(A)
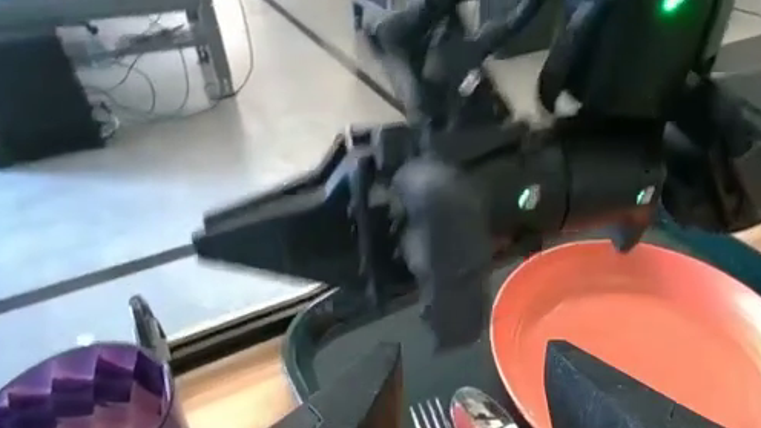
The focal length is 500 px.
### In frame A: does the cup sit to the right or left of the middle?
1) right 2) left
2

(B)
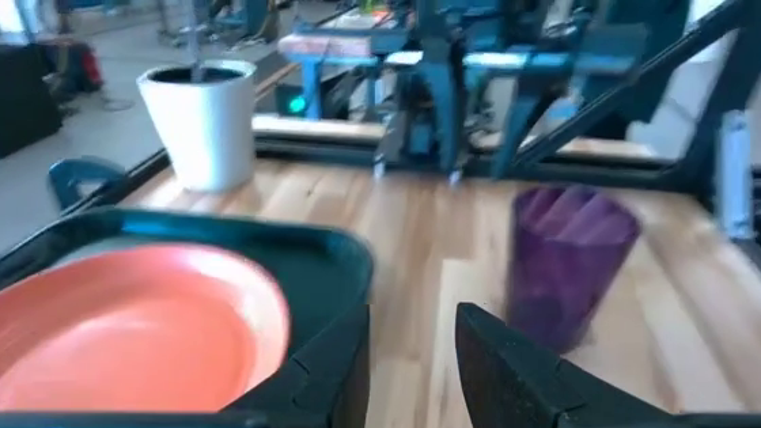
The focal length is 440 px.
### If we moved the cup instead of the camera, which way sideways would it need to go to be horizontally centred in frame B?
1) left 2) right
1

